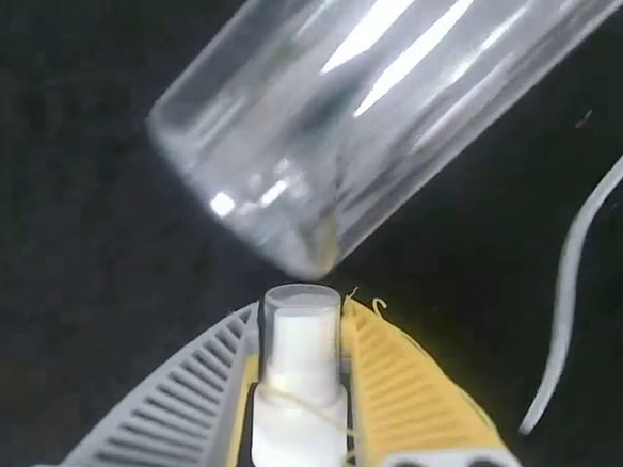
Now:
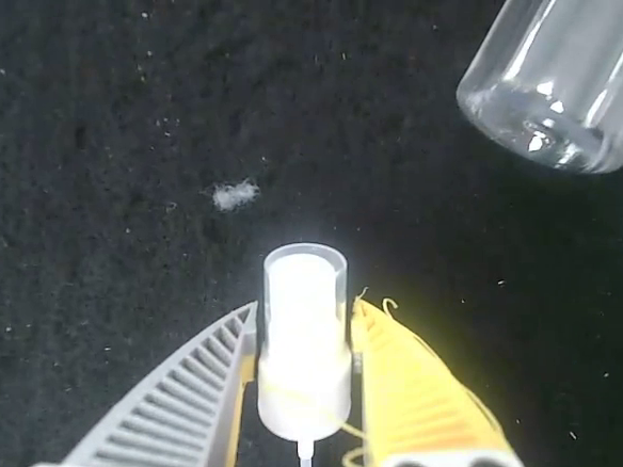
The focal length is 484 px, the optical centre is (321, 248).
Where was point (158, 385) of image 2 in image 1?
on the gripper
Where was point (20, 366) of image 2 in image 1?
out of view
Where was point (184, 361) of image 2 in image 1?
on the gripper
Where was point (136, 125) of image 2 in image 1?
out of view
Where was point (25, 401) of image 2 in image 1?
out of view
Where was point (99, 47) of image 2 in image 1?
out of view
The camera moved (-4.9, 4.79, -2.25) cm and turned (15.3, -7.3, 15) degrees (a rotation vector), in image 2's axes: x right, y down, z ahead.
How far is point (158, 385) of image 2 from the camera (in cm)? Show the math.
Same point in image 1: it moves with the camera, so can't triangulate
Estimated depth: about 9.6 cm
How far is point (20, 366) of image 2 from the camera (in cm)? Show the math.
Same point in image 1: out of view, so can't triangulate
Estimated depth: about 14.5 cm
